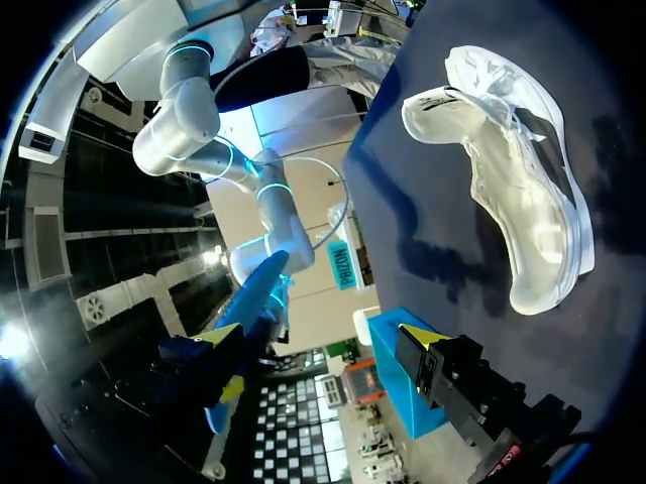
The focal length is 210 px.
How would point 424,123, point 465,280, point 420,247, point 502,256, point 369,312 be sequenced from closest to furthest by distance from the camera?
point 424,123
point 502,256
point 465,280
point 420,247
point 369,312

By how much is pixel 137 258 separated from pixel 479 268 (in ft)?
16.292

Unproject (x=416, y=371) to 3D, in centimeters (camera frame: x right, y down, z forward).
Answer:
(4.1, 5.4, 7.4)

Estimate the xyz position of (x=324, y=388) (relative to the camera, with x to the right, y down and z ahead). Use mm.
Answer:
(56, 2443, 3091)

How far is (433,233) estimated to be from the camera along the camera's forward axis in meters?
0.417

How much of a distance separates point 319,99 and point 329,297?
7.634 ft

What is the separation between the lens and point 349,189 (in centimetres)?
99.4

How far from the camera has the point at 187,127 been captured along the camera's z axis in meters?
0.264

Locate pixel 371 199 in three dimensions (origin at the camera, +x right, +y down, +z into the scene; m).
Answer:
(0.183, -0.173, 0.745)

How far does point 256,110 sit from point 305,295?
7.216 ft

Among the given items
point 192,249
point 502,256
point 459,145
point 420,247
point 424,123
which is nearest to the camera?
point 424,123

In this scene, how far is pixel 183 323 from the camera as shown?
14.003 feet

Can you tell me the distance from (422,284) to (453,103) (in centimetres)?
49.9

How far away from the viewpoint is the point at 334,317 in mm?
2585

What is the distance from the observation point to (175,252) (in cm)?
438.4

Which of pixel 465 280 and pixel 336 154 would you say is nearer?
pixel 465 280

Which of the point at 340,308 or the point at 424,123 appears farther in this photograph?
the point at 340,308

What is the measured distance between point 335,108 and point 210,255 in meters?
5.478

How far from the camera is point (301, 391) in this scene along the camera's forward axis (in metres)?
5.768

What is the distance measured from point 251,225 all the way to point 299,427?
6.464m

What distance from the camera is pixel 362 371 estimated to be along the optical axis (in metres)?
3.158

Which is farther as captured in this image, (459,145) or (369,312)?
(369,312)

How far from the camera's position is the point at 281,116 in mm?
1945
